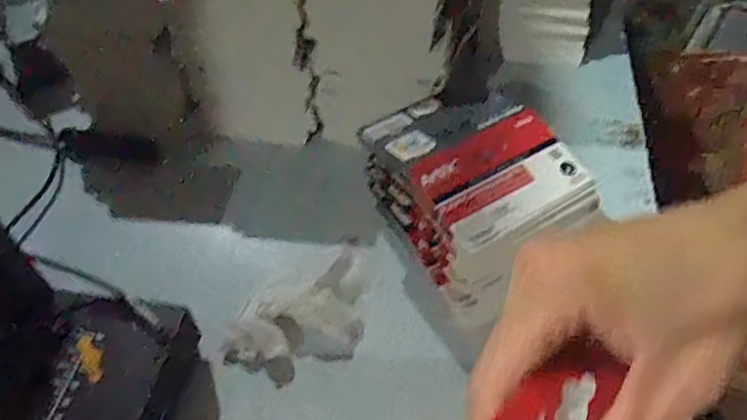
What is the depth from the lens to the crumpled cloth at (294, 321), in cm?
41.3
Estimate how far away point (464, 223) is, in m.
0.37
